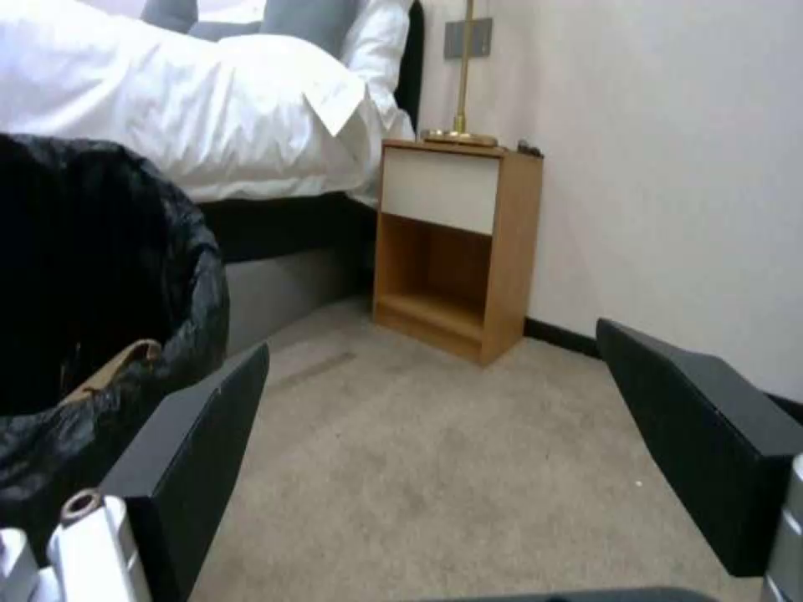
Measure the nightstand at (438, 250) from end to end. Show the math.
Real size ≈ 49.5 cm
Opposite edges: (376, 245), (534, 258)
Size in the image = √((534 − 376)² + (258 − 245)²) = 159 px
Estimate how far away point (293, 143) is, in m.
0.980
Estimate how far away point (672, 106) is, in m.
1.068
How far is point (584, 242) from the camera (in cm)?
123.6
